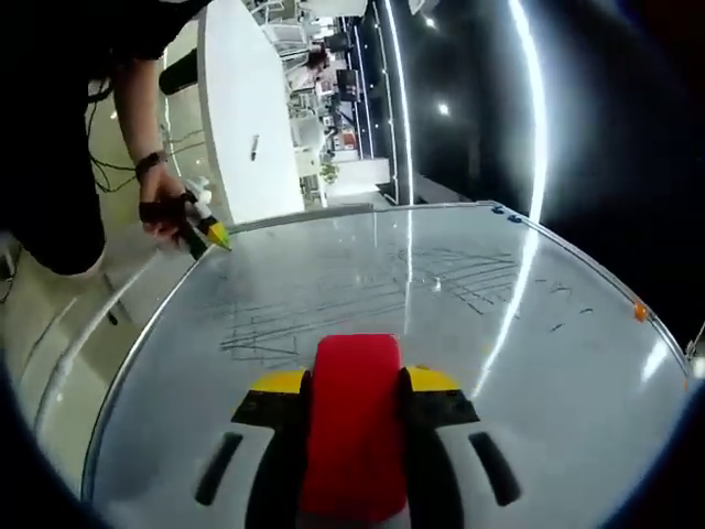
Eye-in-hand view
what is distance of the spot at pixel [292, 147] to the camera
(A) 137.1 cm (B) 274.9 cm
A

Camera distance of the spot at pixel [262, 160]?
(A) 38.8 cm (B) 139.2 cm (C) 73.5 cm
C

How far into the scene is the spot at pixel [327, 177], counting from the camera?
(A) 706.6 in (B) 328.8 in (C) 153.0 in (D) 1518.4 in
C

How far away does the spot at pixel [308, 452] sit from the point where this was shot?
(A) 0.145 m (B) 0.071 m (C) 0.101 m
B

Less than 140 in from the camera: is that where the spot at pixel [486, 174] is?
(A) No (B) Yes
B

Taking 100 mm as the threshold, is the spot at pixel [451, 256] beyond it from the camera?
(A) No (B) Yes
B

